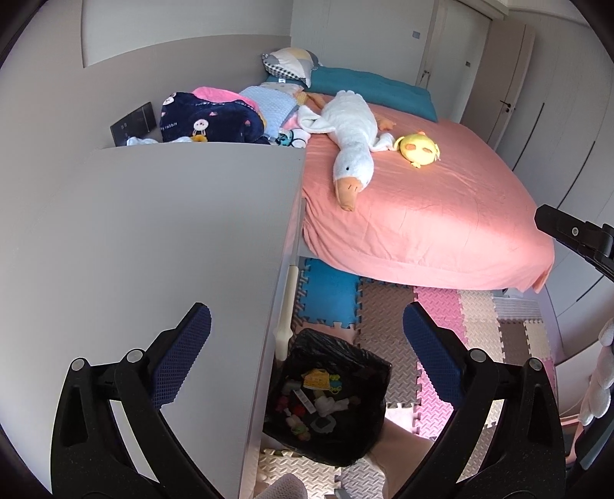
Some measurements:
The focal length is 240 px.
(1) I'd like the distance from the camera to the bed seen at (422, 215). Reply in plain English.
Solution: The distance from the camera to the bed seen at (422, 215) is 78.5 cm.
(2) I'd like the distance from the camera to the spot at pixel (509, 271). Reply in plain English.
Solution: The distance from the camera to the spot at pixel (509, 271) is 90.0 cm.
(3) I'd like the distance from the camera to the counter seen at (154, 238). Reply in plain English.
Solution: The distance from the camera to the counter seen at (154, 238) is 22.2 cm.
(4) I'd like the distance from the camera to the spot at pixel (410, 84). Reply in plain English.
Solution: The distance from the camera to the spot at pixel (410, 84) is 221.3 cm.
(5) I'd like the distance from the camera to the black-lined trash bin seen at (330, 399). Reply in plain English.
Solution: The distance from the camera to the black-lined trash bin seen at (330, 399) is 69.5 cm.
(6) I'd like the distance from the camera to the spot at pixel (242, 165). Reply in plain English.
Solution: The distance from the camera to the spot at pixel (242, 165) is 32.1 cm.
